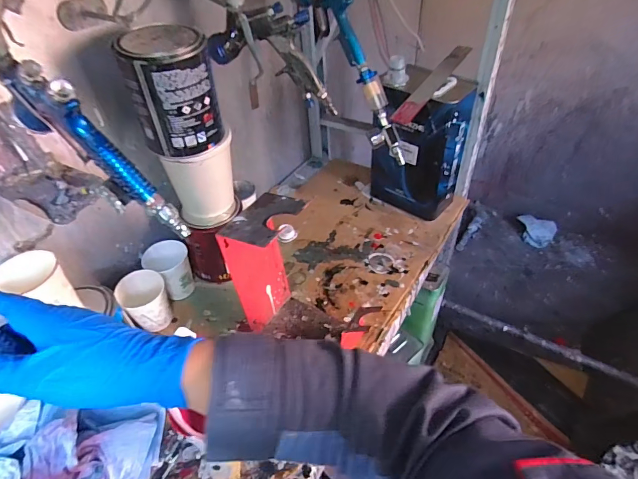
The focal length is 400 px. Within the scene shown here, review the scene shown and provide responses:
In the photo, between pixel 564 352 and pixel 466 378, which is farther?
pixel 466 378

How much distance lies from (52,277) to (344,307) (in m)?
0.411

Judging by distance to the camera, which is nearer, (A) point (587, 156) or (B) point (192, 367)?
(B) point (192, 367)

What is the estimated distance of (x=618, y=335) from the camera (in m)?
1.470

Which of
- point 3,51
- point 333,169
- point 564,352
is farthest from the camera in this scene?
point 564,352

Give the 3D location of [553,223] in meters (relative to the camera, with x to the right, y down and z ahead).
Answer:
(0.891, -0.060, 1.505)

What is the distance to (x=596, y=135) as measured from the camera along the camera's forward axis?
1.353 meters

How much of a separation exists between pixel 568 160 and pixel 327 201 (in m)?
1.042

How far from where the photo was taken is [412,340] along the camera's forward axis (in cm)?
104.1

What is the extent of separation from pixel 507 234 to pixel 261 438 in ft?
4.872

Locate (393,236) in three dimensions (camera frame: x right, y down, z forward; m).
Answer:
(0.151, -0.005, 0.802)

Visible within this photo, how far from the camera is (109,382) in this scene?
0.270m

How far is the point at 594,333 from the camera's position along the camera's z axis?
149.8 cm

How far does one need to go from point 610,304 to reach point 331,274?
125.7 cm

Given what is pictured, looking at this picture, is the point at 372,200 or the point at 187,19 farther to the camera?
the point at 372,200

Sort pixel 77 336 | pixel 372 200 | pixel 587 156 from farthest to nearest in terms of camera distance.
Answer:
pixel 587 156
pixel 372 200
pixel 77 336

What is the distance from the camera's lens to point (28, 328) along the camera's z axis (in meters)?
0.287

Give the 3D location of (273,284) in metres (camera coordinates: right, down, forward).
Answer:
(-0.072, 0.072, 0.640)

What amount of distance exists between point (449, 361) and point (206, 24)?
1.398 meters

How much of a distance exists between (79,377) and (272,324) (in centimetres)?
39.4

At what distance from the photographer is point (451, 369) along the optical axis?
146.3 centimetres

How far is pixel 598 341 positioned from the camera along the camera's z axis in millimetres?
1505

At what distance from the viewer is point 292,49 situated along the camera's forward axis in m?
0.590
